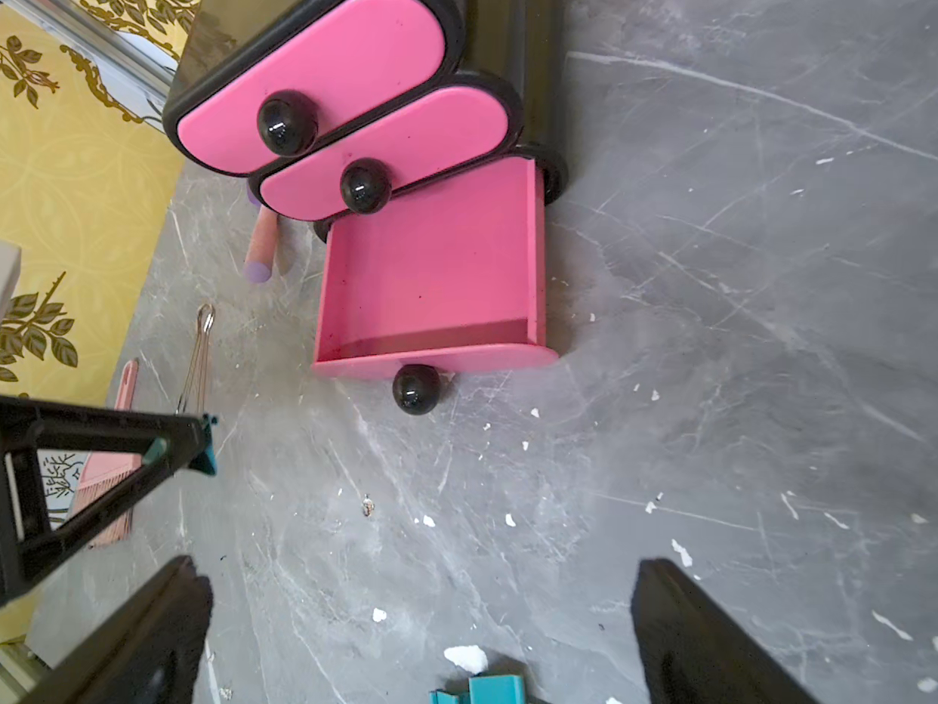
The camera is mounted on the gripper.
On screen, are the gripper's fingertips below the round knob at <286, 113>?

yes

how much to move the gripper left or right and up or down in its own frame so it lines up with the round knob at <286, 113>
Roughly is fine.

6 centimeters left and 5 centimeters up

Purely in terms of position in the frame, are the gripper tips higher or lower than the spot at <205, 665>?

higher

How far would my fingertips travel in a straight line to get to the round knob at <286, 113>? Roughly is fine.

22 centimeters

